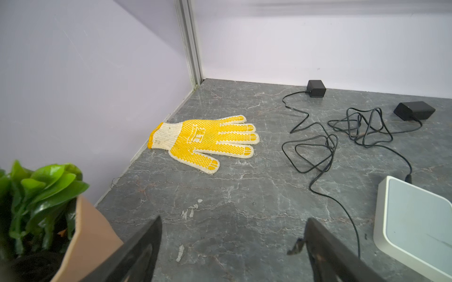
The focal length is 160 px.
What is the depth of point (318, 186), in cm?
26.3
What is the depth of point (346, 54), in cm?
43.7
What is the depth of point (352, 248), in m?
0.203
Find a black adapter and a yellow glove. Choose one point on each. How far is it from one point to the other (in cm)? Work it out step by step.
Black adapter: pixel (410, 111), depth ≈ 34.3 cm
Yellow glove: pixel (192, 137), depth ≈ 34.8 cm
Difference in the image plane ≈ 47.5 cm
Depth difference = 34.8 - 34.3 = 0.5 cm
Total distance = √(difference in the image plane² + depth difference²) = √(47.5² + 0.5²) = 47.5 cm
